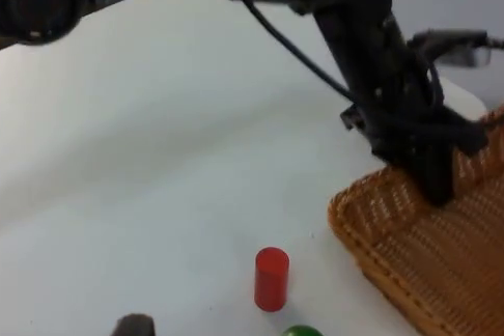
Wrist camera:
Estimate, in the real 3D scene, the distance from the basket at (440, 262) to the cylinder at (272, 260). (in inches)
approx. 6.7in
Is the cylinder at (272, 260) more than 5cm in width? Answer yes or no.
no
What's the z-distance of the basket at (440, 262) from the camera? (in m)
approx. 0.594m
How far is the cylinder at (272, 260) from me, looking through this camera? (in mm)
approx. 544mm
